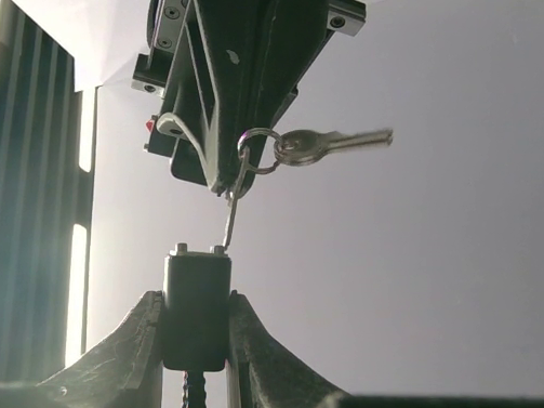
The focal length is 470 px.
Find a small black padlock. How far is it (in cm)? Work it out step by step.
Pixel: (196, 278)
Endpoints: (192, 371), (196, 252)
Span in the image = sqrt((196 - 192)**2 + (371 - 252)**2) = 119 px
Real span ~ 3.3 cm
Distance = focal length * real span / span in the image = 470 * 3.3 / 119 = 13.0 cm
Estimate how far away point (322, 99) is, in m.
0.911
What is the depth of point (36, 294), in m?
2.697
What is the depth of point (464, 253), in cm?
73.4
